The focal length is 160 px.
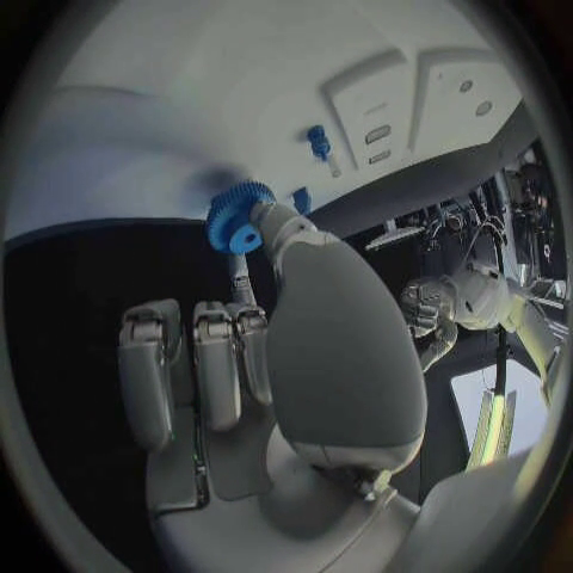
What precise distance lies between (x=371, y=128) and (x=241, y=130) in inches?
3.68

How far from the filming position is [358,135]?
0.309 feet

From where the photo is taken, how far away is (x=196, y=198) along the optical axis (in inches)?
4.96

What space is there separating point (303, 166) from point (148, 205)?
0.466ft

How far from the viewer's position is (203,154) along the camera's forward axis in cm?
8.6

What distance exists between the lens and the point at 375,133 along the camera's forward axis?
91mm

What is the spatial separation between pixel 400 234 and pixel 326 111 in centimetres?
141.4

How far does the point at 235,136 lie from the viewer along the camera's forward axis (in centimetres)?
8.3

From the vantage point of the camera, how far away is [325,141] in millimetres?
94

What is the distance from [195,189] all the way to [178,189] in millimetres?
15

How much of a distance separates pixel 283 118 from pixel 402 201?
36.5cm

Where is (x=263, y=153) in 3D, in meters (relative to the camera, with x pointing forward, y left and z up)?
(0.105, 0.015, 0.081)

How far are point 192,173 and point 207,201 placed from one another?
0.130 ft

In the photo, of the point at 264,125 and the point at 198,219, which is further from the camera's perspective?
the point at 198,219

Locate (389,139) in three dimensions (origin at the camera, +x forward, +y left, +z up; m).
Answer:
(0.098, -0.092, 0.102)

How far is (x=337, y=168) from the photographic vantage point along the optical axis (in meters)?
0.124

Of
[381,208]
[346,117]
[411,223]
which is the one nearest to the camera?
[346,117]

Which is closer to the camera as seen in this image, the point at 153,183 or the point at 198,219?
the point at 153,183

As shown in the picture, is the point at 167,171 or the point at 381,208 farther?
the point at 381,208

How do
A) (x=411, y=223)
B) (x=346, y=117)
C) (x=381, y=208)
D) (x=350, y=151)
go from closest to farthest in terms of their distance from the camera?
(x=346, y=117) < (x=350, y=151) < (x=381, y=208) < (x=411, y=223)

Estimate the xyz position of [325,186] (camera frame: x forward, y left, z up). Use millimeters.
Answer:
(182, -53, 99)

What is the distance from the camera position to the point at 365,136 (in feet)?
0.313

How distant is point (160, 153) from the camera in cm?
6.8
